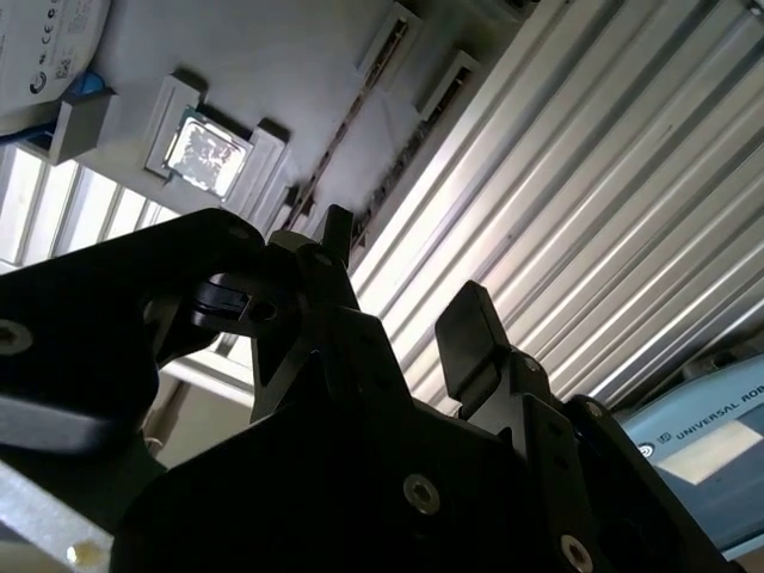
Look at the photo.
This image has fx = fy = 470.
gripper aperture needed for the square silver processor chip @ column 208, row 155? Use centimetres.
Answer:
3.7cm
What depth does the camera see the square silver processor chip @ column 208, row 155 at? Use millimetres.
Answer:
246mm
